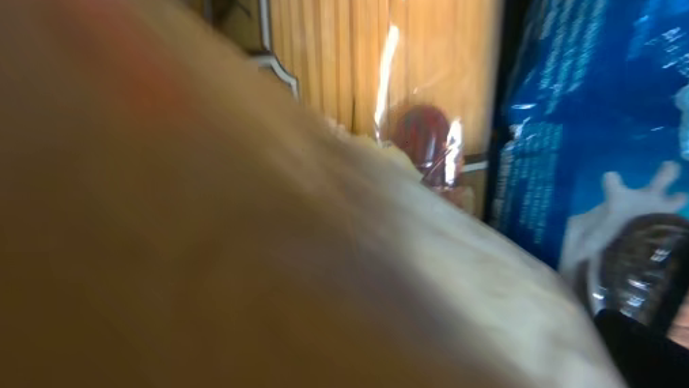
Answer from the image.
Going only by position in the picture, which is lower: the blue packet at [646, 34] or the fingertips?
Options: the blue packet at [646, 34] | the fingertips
the fingertips
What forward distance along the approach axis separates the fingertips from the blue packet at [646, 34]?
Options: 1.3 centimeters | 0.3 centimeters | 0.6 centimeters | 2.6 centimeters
2.6 centimeters
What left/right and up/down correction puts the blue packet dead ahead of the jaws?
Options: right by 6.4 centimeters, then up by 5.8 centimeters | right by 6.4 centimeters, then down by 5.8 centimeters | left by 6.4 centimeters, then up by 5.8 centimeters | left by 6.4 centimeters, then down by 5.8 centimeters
right by 6.4 centimeters, then up by 5.8 centimeters
